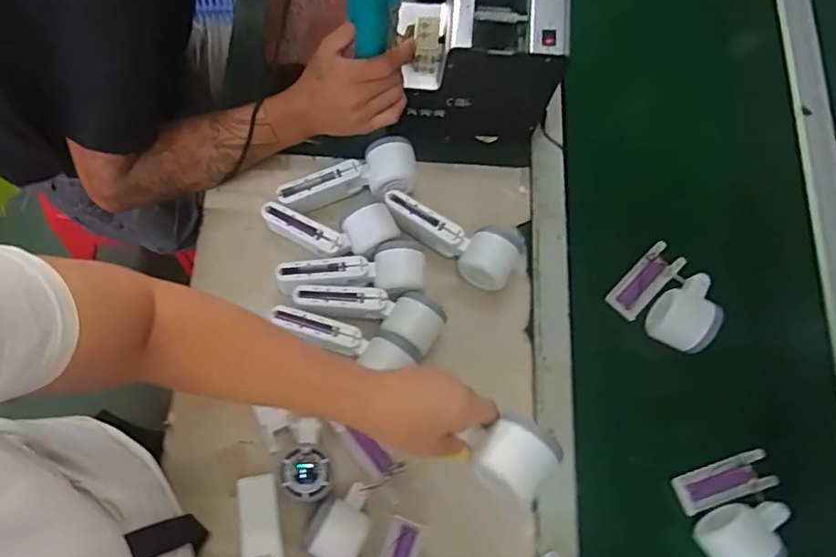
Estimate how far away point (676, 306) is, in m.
0.59
